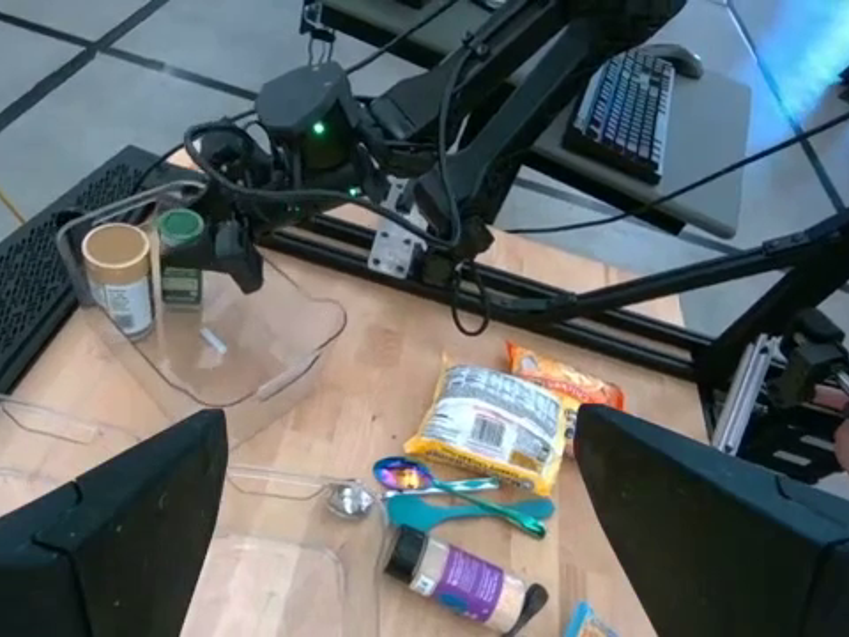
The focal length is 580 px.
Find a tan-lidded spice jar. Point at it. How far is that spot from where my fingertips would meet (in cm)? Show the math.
Where the fingertips would meet: at (397, 424), depth ≈ 11.0 cm
Tan-lidded spice jar: at (119, 275), depth ≈ 50.5 cm
Ahead = object depth - fingertip depth = 50.5 - 11.0 = 39.5 cm
Right of the fingertips ≈ -20.9 cm
Down from the fingertips ≈ -6.3 cm
Total distance = √(ahead² + right² + down²) = √(39.5² + (-20.9)² + (-6.3)²) = 45.1 cm
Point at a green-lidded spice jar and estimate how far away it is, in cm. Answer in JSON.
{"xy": [181, 283], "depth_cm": 58.9}
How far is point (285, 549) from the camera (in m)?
0.490
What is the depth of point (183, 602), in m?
0.087
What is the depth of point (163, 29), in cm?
270.9
